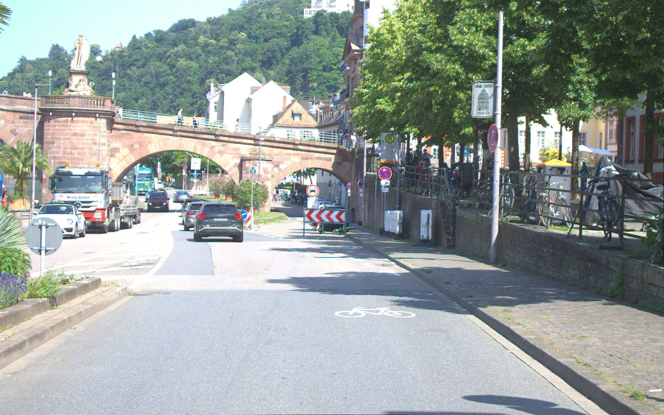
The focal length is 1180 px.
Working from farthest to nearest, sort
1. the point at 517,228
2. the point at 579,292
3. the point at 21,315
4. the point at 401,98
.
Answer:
1. the point at 401,98
2. the point at 517,228
3. the point at 579,292
4. the point at 21,315

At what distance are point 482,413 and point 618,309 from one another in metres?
7.16

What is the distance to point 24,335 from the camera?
1131 centimetres

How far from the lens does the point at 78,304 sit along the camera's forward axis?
14782 millimetres

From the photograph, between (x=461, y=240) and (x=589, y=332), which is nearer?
(x=589, y=332)

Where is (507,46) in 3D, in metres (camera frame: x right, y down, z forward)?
(4.11, -3.59, 27.33)

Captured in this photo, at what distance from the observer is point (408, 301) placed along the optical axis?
17.0 m

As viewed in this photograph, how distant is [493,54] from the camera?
26.8 meters

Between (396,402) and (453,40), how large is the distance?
75.3 feet

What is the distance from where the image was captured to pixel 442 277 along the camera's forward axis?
69.0ft

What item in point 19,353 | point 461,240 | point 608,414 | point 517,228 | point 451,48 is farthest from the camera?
point 461,240

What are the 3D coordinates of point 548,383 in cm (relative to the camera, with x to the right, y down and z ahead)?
(175, 144, 952)

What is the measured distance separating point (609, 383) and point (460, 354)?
2.44 m

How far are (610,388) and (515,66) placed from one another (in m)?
19.3

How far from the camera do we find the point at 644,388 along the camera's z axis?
27.5 ft

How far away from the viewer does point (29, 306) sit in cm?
1278

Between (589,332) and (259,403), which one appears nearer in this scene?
(259,403)

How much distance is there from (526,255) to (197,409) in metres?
16.0

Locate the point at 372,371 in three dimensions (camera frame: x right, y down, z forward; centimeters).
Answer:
(36, 142, 1010)

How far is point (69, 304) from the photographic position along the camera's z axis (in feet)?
46.9

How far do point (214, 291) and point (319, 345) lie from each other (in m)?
7.46

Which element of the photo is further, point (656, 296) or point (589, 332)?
point (656, 296)

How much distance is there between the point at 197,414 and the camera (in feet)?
26.6
